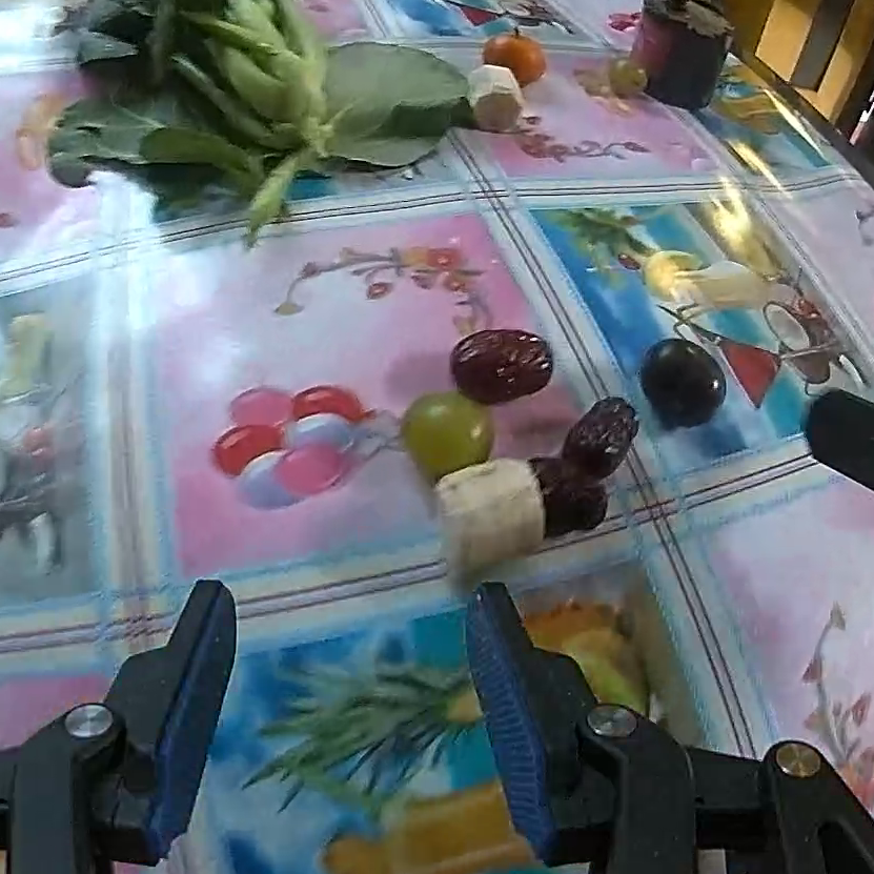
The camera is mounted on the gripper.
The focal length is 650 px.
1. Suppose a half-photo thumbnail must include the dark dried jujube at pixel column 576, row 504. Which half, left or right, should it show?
Right.
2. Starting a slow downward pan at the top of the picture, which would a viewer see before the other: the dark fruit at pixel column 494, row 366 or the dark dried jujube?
The dark fruit.
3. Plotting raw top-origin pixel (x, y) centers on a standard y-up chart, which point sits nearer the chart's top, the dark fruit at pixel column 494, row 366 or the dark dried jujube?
The dark dried jujube.
